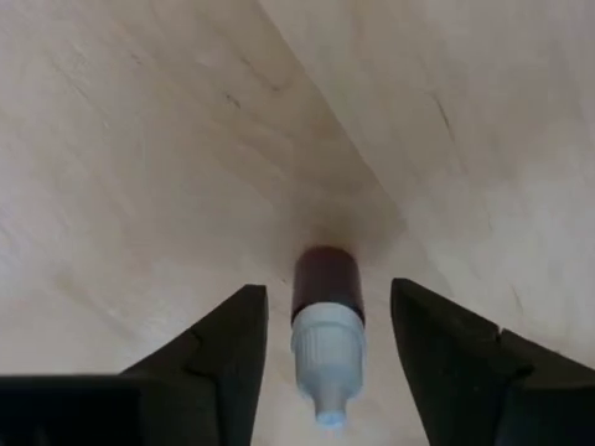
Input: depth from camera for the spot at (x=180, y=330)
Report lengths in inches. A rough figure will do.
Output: 5 in.
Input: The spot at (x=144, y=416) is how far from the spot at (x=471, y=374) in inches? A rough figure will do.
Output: Looks like 2 in.
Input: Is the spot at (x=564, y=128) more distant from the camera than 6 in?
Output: no
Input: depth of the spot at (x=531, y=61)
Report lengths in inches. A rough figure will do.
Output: Looks like 3 in.
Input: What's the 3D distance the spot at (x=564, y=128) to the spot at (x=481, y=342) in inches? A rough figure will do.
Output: It's about 2 in.
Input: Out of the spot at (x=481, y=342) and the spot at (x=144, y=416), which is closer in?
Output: Going with the spot at (x=144, y=416).
